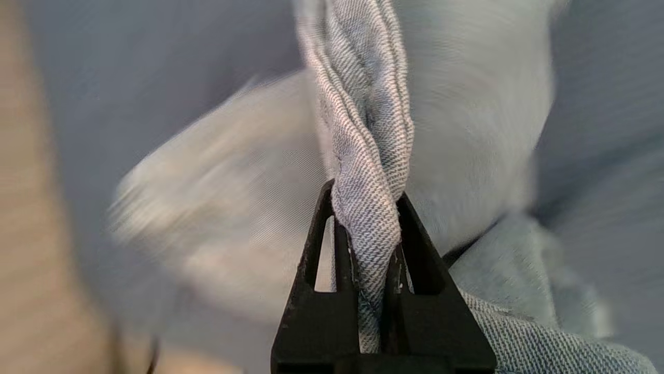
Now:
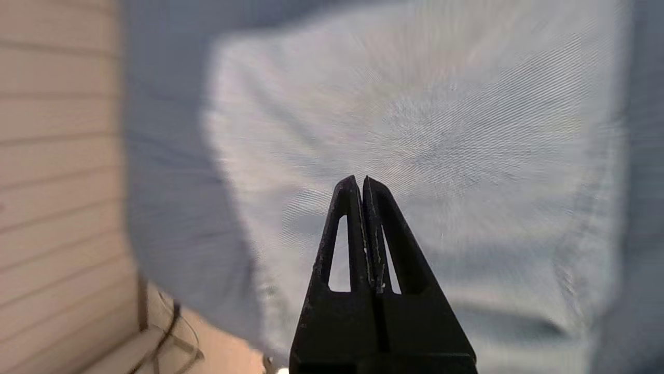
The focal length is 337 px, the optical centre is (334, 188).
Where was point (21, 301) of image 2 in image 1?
out of view
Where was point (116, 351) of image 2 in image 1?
out of view
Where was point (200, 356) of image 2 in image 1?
out of view
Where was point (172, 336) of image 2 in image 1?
out of view
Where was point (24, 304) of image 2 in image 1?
out of view
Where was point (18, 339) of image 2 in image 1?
out of view
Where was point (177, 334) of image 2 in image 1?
out of view
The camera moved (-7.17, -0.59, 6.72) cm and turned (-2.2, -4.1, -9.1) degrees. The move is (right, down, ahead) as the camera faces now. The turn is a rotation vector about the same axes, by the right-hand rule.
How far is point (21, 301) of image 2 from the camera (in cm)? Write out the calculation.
Match in image 1: out of view, so can't triangulate
Depth ≈ 108.2 cm
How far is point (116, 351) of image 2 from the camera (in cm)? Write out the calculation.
Match in image 1: out of view, so can't triangulate
Depth ≈ 145.4 cm
